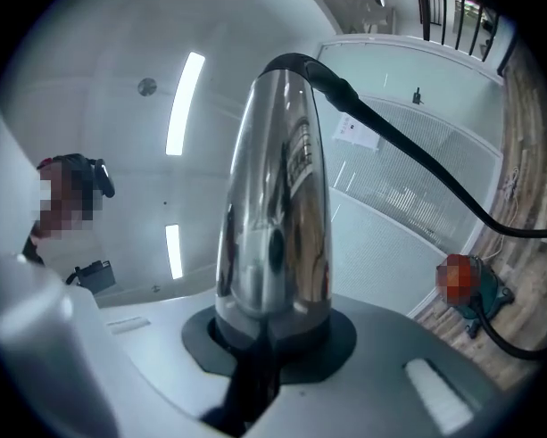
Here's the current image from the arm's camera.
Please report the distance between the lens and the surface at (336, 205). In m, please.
1.33m, roughly.
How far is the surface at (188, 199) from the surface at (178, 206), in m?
Straight line: 0.26m.
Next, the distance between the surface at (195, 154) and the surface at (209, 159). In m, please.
About 0.26m apart.
